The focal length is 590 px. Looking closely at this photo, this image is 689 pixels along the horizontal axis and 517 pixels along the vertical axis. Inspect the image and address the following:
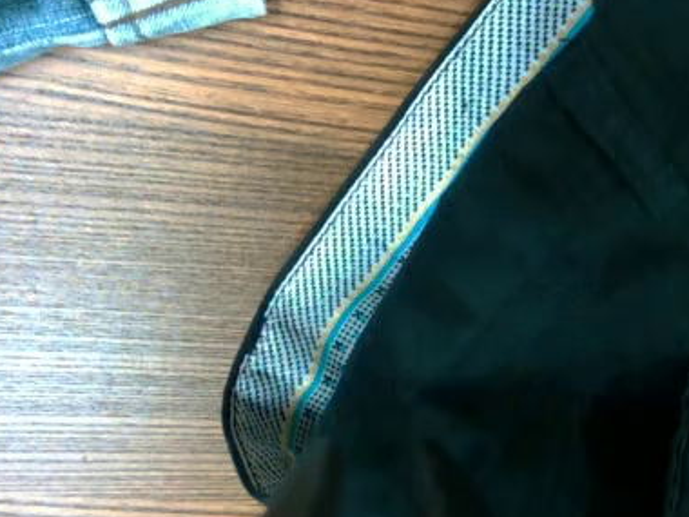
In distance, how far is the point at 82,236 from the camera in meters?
0.15

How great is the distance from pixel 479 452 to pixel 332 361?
2.10 inches

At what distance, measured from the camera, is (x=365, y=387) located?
0.16 m

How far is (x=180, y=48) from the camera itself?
135 millimetres

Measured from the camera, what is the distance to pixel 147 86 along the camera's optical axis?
13.8cm

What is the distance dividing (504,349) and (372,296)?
0.139 ft

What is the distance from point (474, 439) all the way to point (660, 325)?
0.06 meters

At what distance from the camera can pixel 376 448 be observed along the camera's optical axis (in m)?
0.17

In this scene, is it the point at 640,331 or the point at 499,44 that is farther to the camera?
the point at 640,331

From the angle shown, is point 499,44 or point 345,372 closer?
point 499,44

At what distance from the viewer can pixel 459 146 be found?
0.473 feet

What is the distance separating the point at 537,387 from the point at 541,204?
0.06 metres

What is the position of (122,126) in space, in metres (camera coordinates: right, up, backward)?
(-0.052, 0.031, -0.141)

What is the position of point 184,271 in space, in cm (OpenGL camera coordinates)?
(-4.1, -0.3, -15.6)

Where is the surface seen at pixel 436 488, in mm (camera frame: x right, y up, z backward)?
(12, -30, -76)

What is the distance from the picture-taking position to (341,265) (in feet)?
0.50

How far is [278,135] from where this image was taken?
0.14 meters

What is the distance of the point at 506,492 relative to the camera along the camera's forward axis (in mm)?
173

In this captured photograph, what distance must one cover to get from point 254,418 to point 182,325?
1.25 inches

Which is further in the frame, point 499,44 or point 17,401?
point 17,401
